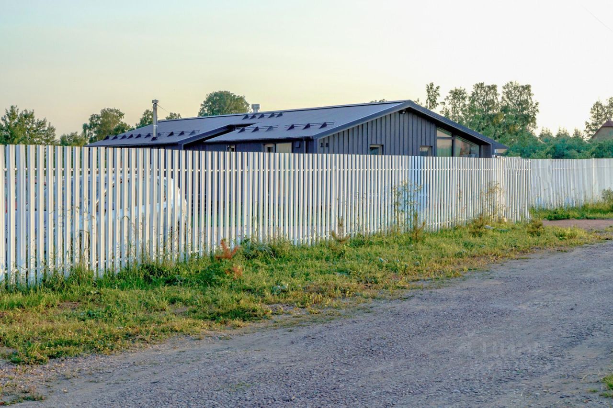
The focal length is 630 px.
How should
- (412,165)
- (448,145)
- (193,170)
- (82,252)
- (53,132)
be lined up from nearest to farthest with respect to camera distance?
1. (82,252)
2. (193,170)
3. (412,165)
4. (448,145)
5. (53,132)

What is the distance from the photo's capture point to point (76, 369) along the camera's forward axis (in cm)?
518

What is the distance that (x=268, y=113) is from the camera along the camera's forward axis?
2834 cm

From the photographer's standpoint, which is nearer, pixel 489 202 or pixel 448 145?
pixel 489 202

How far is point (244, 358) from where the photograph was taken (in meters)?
5.50

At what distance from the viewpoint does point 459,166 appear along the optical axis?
15906mm

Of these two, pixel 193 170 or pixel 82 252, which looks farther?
pixel 193 170

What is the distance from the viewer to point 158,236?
9609 mm

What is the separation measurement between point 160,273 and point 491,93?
7663cm

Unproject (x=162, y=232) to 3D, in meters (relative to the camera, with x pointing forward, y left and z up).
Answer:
(9.67, 2.21, -0.44)

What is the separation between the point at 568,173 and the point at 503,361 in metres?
20.6

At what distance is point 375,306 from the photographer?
7.59 m

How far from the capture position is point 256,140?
2280cm

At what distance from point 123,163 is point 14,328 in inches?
132

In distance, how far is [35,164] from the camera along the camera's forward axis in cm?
802

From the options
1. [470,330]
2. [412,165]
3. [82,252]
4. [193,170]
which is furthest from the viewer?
[412,165]

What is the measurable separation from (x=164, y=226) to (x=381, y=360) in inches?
207

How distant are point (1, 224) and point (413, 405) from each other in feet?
18.8

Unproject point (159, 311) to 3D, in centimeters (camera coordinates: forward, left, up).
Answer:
(720, 168, -123)

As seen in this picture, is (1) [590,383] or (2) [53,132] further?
(2) [53,132]

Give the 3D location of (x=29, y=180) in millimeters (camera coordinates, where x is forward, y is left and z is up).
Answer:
(7961, 3499, 296)

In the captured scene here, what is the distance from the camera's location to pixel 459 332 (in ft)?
20.8

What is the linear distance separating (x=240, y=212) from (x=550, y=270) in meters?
5.19
